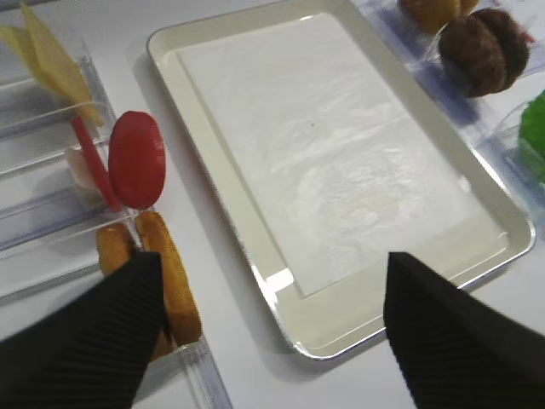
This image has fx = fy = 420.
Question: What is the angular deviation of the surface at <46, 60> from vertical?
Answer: 17°

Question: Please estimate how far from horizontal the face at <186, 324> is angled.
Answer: 61°

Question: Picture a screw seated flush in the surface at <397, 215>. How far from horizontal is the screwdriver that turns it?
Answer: 90°

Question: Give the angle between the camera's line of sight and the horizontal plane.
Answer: 64°

